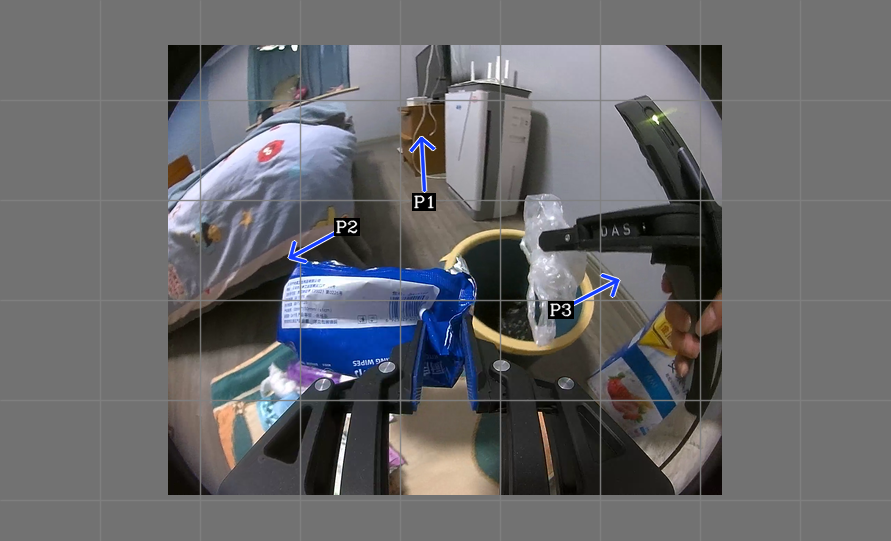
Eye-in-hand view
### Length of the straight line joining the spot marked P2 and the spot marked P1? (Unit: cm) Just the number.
107.4

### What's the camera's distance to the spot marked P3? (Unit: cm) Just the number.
56.4

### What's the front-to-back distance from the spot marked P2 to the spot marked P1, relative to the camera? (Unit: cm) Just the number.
68.2

